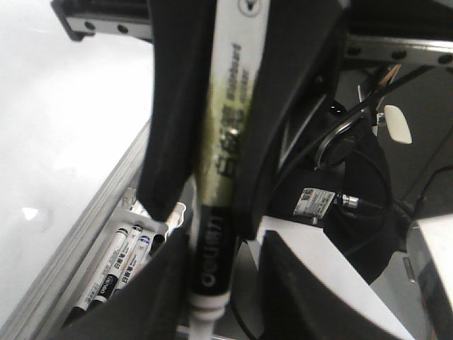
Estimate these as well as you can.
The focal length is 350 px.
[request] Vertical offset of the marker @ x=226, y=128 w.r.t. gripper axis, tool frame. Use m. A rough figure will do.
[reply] Up 0.05m.
